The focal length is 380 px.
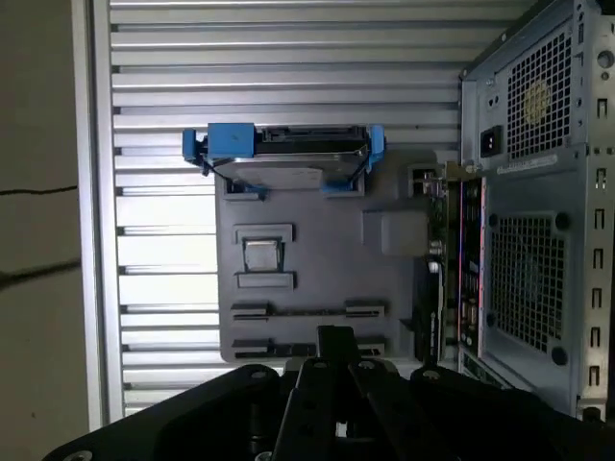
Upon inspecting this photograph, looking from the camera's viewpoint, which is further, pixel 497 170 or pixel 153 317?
pixel 153 317

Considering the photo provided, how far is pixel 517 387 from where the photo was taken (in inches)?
10.66

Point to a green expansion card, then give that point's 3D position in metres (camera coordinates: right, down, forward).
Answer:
(437,249), at (0.105, 0.012, 0.308)

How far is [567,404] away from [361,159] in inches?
7.49

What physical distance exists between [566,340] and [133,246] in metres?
0.36

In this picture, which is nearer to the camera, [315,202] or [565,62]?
[565,62]

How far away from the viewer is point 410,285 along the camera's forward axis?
0.37 meters

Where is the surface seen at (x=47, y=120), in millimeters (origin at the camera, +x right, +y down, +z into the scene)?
(-798, -350, 1148)

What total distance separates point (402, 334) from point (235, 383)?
0.980 ft

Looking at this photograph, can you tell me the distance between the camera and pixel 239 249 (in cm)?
36.7

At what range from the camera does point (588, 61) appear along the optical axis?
0.20 metres

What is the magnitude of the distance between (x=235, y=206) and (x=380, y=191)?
0.14m

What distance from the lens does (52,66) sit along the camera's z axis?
1143 millimetres

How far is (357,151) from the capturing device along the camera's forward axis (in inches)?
8.79

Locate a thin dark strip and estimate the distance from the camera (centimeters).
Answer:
(307, 311), 37.0 centimeters

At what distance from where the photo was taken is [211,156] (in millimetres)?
217

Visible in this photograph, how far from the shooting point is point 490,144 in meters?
0.34

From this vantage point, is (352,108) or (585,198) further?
(352,108)

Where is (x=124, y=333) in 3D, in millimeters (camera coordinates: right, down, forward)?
(-185, 100, 380)

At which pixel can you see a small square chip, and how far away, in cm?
[258,255], 36.2 cm
